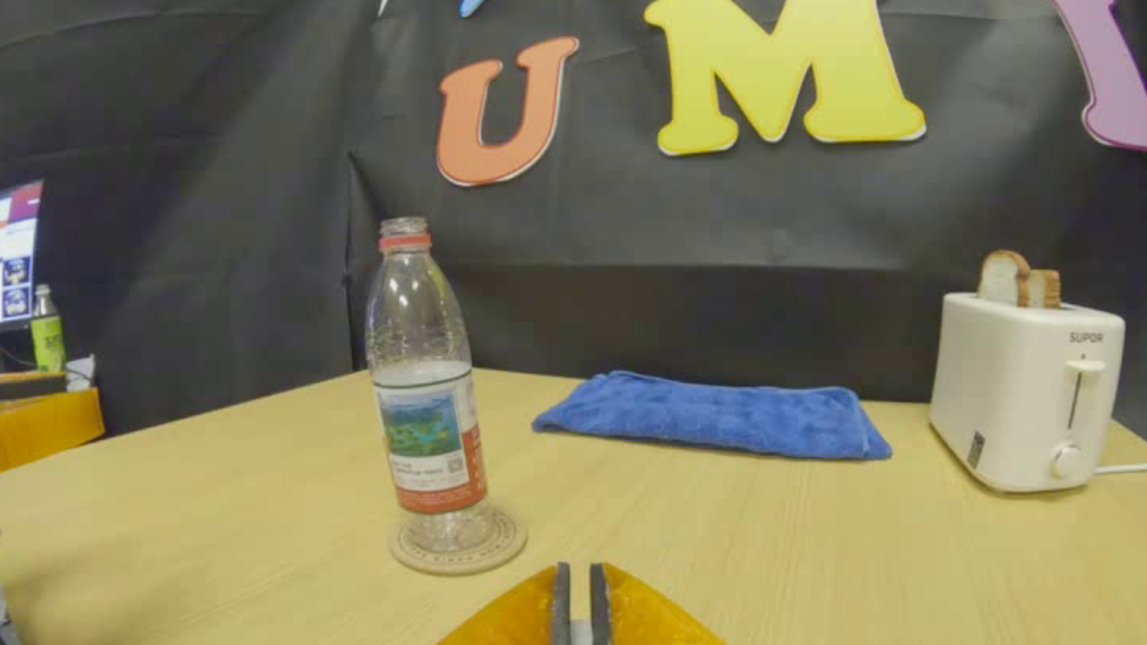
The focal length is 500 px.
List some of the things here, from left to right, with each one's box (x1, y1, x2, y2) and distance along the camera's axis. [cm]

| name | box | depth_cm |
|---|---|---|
| clear plastic bottle | [366, 218, 499, 555] | 26.9 |
| orange letter | [437, 36, 579, 186] | 84.2 |
| blue towel | [533, 371, 891, 459] | 47.2 |

